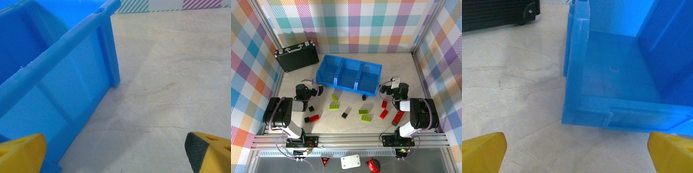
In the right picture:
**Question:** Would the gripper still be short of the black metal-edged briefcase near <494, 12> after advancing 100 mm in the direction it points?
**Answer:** yep

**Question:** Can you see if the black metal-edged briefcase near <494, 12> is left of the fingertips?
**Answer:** yep

